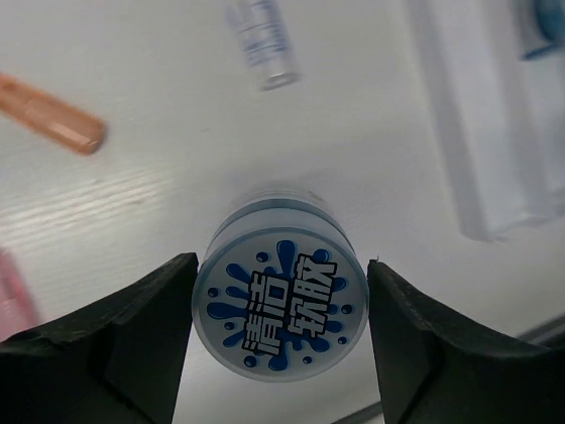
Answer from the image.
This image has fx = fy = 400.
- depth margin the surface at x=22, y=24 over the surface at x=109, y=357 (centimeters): 19.9
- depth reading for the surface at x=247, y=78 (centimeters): 31.9
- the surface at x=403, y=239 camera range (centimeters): 35.9
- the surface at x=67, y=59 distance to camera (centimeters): 28.7
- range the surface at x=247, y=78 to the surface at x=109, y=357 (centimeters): 27.4
